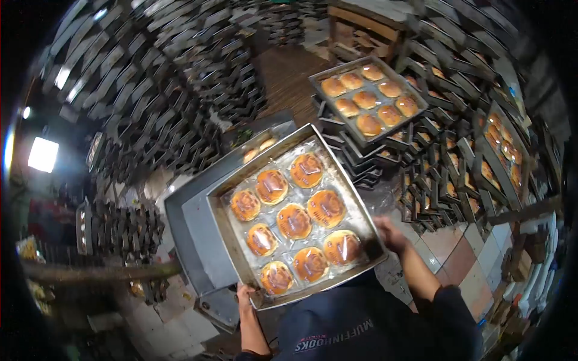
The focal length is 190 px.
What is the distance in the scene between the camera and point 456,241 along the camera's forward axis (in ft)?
3.914

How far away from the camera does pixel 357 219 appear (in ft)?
1.567

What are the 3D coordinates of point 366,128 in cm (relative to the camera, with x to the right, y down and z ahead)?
(28.3, -21.5, 65.3)

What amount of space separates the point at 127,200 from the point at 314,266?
287.6 centimetres

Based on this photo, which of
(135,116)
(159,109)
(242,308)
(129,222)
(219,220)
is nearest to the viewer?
(242,308)

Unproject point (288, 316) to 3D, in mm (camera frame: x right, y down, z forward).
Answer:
(-12, 361, 412)

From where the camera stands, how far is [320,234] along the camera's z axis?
0.502 meters

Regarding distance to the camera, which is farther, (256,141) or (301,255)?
(256,141)

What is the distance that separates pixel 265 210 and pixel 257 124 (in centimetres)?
134.5

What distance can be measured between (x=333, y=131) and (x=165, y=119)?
3.367 ft

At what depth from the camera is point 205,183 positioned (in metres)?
0.868

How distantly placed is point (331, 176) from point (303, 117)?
1.305 meters

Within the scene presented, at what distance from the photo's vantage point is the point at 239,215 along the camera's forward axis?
1.841 ft

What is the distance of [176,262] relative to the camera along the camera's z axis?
46.91 inches

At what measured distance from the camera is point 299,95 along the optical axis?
182.9 centimetres

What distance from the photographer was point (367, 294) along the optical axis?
0.383m

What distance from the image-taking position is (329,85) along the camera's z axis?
72.8 centimetres

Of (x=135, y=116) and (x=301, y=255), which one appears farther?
(x=135, y=116)

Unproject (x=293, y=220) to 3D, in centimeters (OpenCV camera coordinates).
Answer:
(0.1, 9.7, 49.4)

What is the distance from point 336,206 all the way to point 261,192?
21.8 cm

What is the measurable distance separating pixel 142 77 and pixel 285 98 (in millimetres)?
1449

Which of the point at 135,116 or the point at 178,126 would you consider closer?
the point at 135,116

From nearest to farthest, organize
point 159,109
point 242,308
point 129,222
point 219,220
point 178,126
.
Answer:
point 242,308
point 219,220
point 159,109
point 178,126
point 129,222
